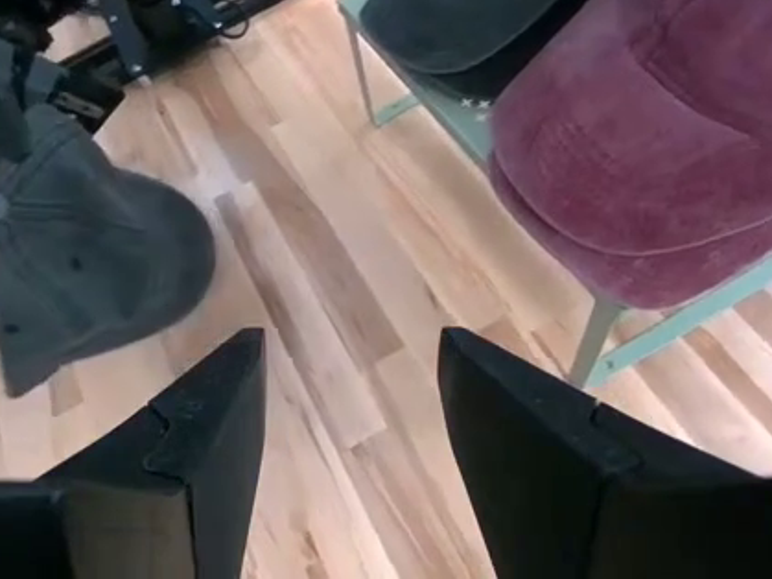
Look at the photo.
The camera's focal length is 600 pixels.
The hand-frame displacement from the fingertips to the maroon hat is 150 mm right, 19 mm up and 155 mm forward.
